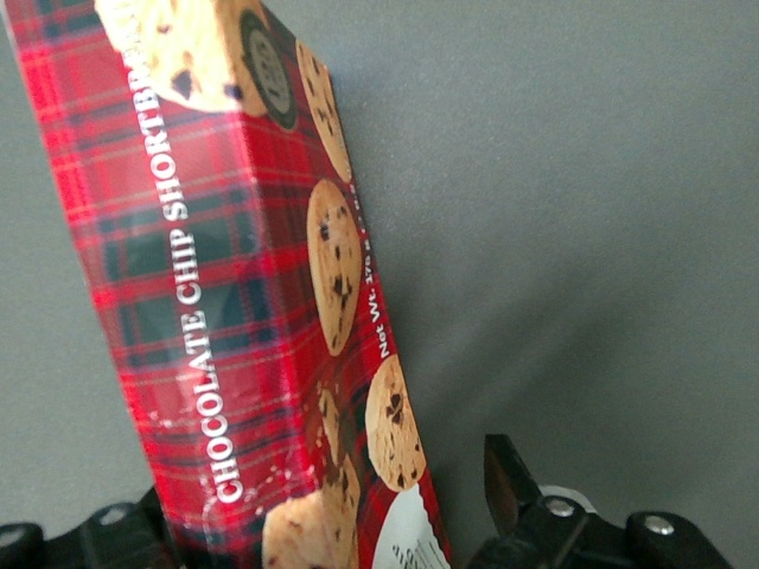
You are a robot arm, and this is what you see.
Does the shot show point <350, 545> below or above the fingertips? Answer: Below.
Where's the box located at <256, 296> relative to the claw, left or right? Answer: Left.
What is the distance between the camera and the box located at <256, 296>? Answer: 8.3 cm.
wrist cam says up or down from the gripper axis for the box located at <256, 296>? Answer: Up.
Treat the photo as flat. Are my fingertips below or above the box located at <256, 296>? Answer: Below.
